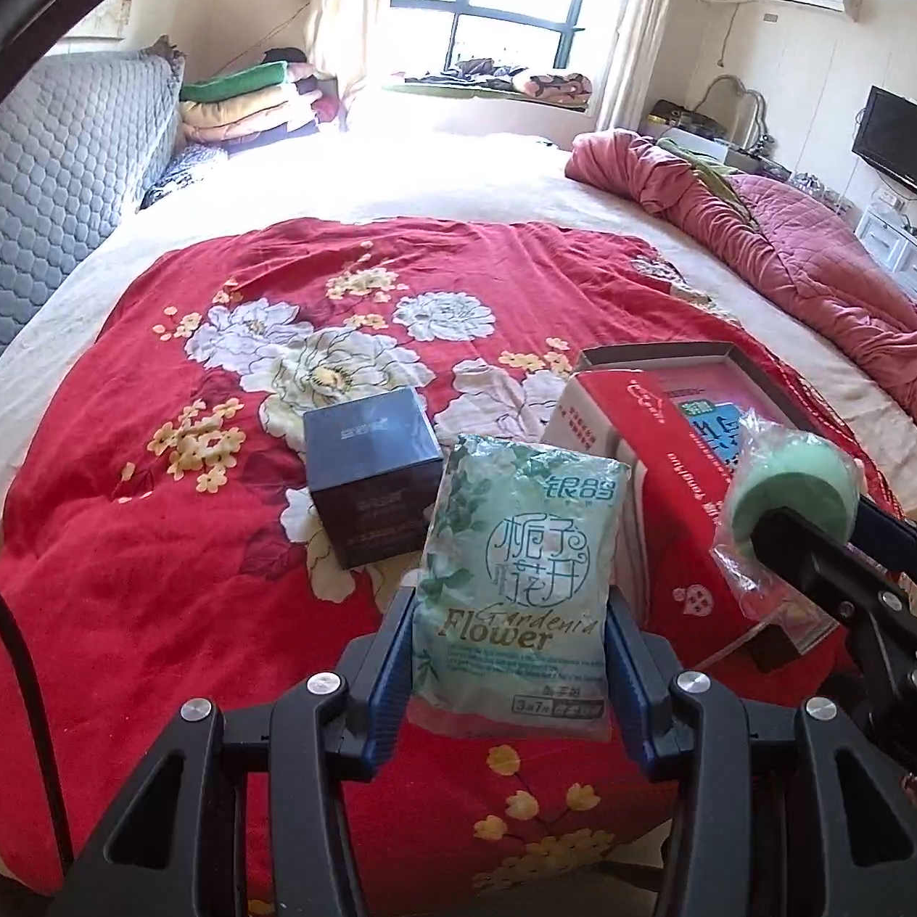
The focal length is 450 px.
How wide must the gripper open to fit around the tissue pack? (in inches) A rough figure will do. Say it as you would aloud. two inches
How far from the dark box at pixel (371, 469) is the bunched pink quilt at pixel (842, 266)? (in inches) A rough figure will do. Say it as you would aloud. thirty-eight inches
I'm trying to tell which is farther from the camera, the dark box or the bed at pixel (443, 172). the bed
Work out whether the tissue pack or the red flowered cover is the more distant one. the red flowered cover
